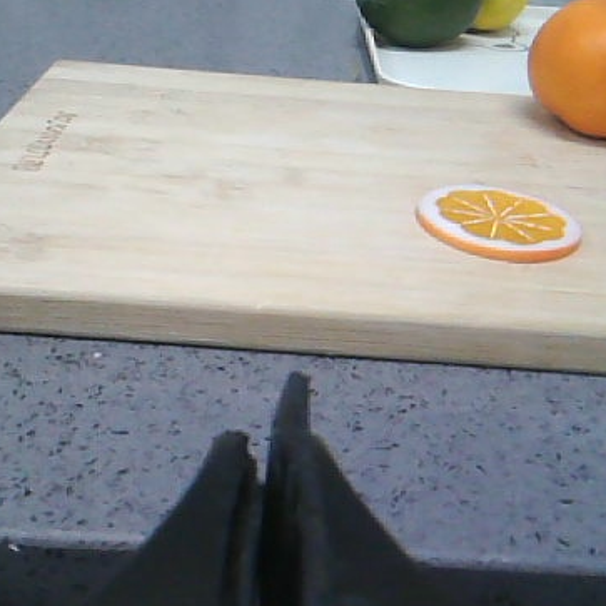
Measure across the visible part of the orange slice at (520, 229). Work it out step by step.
Physical size ≈ 5.7 cm
Endpoints: (419, 204), (578, 244)
Apparent size = √((578 − 419)² + (244 − 204)²) = 164 px
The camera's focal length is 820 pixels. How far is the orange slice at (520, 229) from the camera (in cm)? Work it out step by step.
Distance from the camera = focal length × physical size ÷ apparent size = 820 × 5.7 ÷ 164 = 28.5 cm
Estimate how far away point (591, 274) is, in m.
0.273
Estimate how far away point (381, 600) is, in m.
0.076
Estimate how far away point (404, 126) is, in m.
0.392
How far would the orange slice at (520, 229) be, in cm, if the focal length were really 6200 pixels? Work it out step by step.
Distance from the camera = focal length × physical size ÷ apparent size = 6200 × 5.7 ÷ 164 = 215.5 cm
